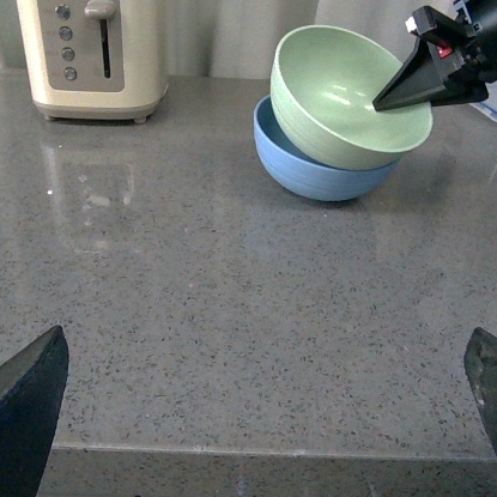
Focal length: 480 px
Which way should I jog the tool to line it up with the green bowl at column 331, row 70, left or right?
right
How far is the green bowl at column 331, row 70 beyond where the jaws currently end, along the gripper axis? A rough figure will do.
40 cm
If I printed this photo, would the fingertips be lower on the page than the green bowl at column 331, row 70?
yes
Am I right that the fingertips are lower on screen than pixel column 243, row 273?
yes
